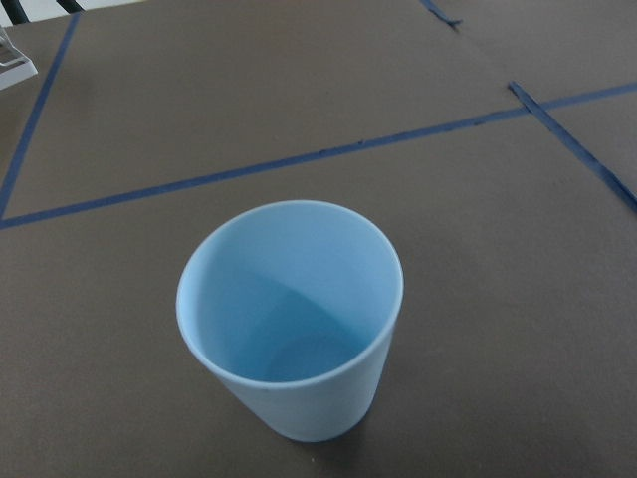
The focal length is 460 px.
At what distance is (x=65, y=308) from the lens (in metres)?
0.265

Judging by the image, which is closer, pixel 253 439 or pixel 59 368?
pixel 253 439

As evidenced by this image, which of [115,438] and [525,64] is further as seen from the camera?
[525,64]

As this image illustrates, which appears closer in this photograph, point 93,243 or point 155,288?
point 155,288

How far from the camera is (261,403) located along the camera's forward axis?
0.488ft

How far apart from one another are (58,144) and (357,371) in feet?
1.154

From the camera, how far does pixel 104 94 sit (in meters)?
0.432

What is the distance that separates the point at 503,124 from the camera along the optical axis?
0.336 m

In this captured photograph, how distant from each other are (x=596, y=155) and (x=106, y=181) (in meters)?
0.342

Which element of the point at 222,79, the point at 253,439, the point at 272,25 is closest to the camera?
the point at 253,439

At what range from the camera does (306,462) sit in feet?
0.639

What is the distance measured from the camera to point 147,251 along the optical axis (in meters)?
0.288

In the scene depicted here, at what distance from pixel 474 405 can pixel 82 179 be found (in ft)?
1.008

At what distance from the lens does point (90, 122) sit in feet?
1.311

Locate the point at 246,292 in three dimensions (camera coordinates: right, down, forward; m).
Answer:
(-0.031, 0.021, 0.195)

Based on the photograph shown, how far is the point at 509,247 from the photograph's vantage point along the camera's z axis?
0.260m

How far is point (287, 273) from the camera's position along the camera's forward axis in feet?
0.658

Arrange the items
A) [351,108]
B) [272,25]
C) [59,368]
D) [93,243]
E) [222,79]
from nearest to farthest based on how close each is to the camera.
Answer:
[59,368] < [93,243] < [351,108] < [222,79] < [272,25]

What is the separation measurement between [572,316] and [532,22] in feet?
1.099

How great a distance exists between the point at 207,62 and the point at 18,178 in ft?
0.663

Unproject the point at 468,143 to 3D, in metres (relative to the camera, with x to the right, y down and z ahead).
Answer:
(0.105, -0.069, 0.326)

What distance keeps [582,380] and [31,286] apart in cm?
30.2

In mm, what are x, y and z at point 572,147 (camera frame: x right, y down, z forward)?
(171, -63, 311)
